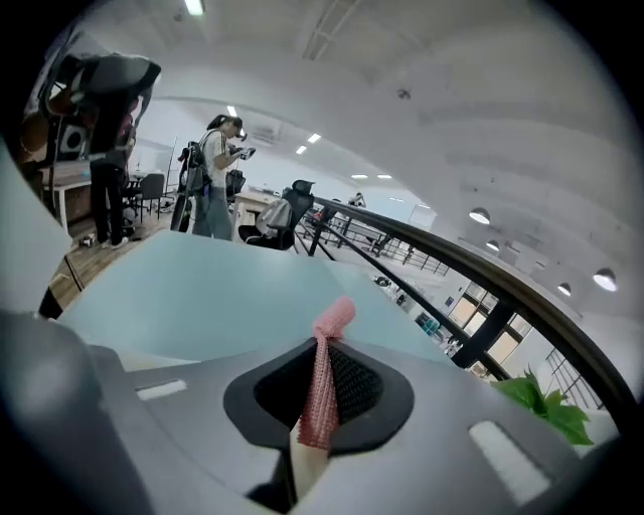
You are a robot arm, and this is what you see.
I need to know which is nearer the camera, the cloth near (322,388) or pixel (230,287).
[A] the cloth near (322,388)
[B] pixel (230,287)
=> [A]
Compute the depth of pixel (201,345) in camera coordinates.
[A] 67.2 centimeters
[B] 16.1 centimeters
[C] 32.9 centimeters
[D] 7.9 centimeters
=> [B]
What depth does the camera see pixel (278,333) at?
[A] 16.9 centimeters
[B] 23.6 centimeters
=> [B]
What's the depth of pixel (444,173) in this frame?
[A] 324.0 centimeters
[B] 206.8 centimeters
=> [A]
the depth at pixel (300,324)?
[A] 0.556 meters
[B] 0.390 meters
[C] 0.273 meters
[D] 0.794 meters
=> [C]
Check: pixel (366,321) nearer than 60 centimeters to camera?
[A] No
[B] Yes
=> [B]
